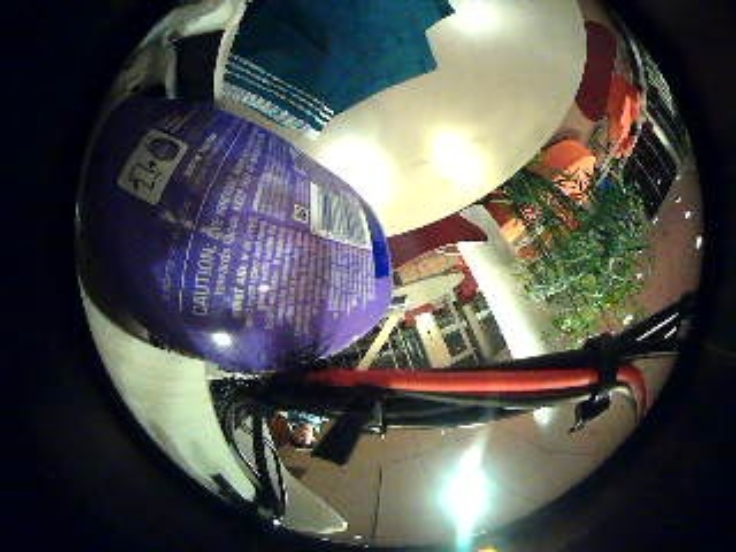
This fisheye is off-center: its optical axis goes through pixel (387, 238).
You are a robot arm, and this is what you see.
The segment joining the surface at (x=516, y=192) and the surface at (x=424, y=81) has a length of 107.7 centimetres.
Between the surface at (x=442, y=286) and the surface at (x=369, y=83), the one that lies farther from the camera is the surface at (x=442, y=286).
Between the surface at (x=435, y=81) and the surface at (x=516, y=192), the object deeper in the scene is the surface at (x=516, y=192).
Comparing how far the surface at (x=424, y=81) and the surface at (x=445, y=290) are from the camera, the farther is the surface at (x=445, y=290).
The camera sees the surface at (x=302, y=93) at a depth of 12.8 centimetres.
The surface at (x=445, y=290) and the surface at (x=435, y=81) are 144.0 centimetres apart.
